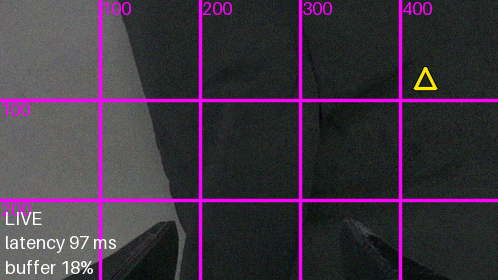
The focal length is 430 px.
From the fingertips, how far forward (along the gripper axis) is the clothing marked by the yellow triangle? 70 millimeters
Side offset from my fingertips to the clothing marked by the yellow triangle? 72 millimeters right
